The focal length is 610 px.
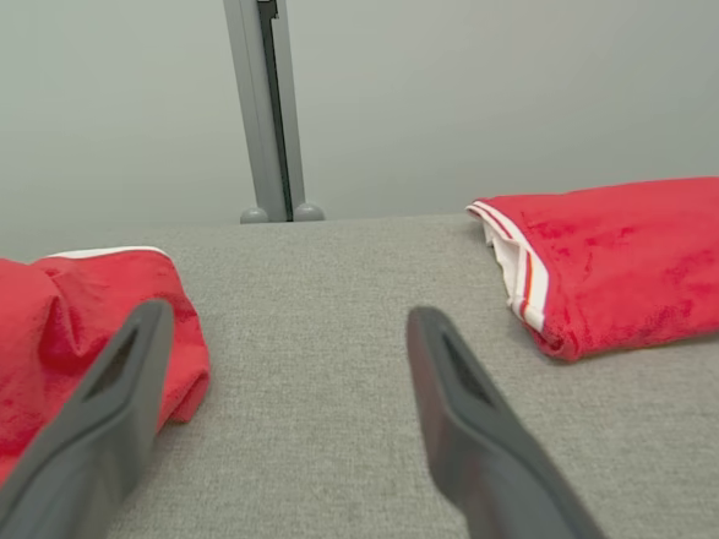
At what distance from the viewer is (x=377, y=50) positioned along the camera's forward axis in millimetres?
665

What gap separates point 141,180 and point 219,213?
108 mm

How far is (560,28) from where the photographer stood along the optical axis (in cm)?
65.0

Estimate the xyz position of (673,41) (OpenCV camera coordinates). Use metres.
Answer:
(0.319, -0.235, 0.653)

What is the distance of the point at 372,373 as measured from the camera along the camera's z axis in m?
0.30

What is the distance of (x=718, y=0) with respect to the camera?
632 mm

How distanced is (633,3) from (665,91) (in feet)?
0.34

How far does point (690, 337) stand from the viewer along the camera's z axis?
1.035 ft

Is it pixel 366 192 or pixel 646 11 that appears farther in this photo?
pixel 366 192

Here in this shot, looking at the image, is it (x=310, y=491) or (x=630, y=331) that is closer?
(x=310, y=491)

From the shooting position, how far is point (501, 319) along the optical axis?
1.096ft

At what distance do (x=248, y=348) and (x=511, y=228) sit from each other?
0.19m

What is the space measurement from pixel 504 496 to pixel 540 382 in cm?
22.6

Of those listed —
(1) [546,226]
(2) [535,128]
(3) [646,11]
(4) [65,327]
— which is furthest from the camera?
(2) [535,128]

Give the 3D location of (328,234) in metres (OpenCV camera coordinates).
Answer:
(-0.024, -0.027, 0.451)

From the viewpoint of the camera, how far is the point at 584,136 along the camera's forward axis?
2.326 ft

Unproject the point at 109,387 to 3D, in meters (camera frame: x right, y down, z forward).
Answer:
(-0.036, 0.017, 0.083)

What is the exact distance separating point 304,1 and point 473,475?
0.65 meters

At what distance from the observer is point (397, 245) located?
1.381 feet

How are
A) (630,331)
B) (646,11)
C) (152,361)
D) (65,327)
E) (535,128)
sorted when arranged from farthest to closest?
(535,128)
(646,11)
(630,331)
(65,327)
(152,361)

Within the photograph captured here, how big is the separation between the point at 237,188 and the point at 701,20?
1.738 ft

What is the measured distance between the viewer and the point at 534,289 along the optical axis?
331 millimetres
